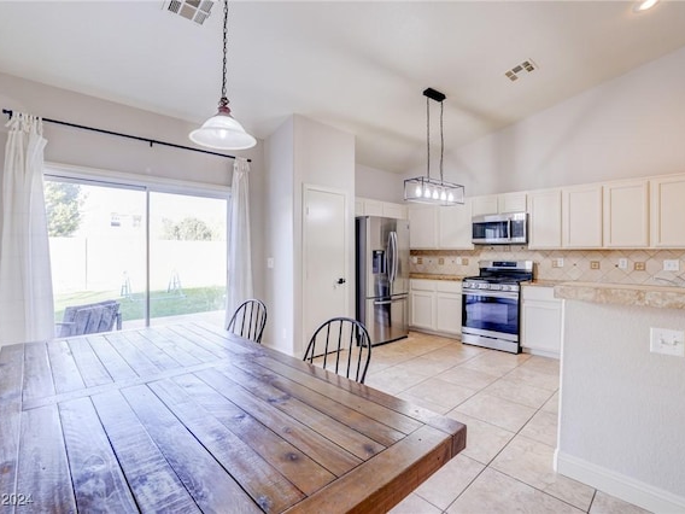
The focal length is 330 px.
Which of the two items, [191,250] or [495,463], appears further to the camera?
[191,250]

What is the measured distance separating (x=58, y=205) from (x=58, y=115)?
836mm

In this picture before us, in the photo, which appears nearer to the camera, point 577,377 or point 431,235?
point 577,377

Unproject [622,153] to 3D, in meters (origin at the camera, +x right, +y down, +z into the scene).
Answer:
(3.43, -1.26, 4.00)

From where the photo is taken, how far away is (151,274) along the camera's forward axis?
381 cm

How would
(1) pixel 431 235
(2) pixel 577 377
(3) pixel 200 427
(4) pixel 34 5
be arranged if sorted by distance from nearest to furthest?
(3) pixel 200 427, (2) pixel 577 377, (4) pixel 34 5, (1) pixel 431 235

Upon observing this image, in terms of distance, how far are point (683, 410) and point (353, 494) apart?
185 cm

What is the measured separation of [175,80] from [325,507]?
3739 millimetres

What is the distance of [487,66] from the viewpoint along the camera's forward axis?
353 centimetres

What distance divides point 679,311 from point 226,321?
412 cm

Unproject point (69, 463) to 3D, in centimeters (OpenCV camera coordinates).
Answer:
(-76, 58, 95)

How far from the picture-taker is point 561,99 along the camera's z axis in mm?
4369

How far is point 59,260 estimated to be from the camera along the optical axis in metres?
3.27

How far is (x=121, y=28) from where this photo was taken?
2.69 meters

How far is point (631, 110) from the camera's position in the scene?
3.94m

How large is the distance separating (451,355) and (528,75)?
11.3 feet

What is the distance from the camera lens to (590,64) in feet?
12.1

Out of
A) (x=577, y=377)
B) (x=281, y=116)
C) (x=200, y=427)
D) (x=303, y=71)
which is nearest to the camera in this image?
(x=200, y=427)

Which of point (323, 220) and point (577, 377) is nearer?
point (577, 377)

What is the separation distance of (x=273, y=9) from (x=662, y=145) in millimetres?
4404

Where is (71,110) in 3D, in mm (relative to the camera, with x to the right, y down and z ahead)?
(-2566, -1391, 3249)

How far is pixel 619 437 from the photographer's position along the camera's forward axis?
1.80 metres

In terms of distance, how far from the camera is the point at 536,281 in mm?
4455
